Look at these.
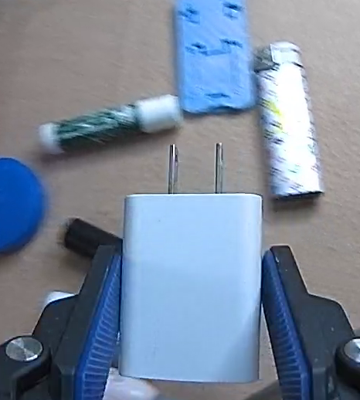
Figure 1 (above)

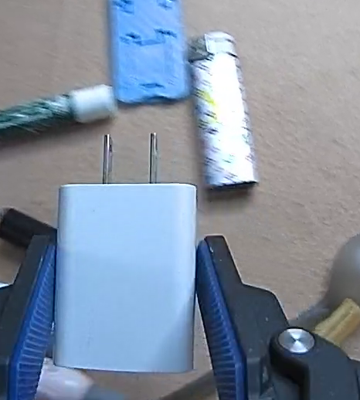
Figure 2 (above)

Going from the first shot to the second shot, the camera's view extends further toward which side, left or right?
right
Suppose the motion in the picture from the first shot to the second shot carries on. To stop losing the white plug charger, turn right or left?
left
